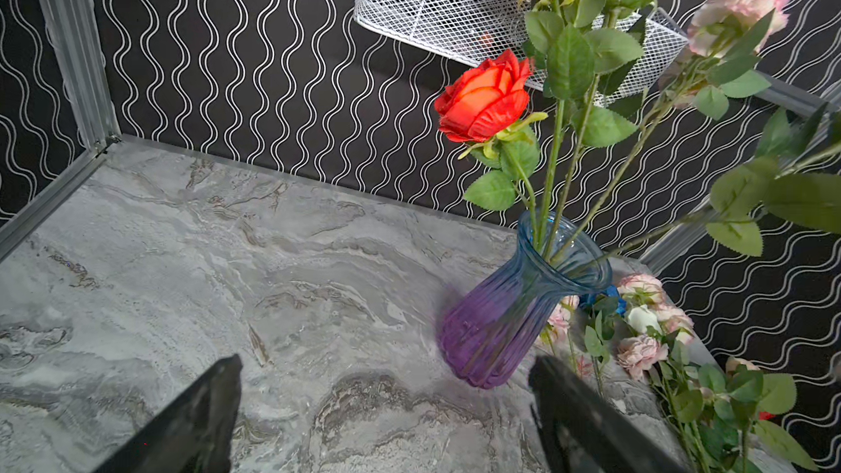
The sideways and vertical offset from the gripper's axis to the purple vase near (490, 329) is 12cm right and 22cm down.
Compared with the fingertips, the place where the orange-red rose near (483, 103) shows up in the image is higher.
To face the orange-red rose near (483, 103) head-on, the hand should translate 7cm right and 4cm up.
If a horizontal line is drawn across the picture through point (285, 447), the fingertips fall above it.
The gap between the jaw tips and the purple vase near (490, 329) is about 33cm.
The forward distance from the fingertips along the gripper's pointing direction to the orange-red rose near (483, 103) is 19cm.
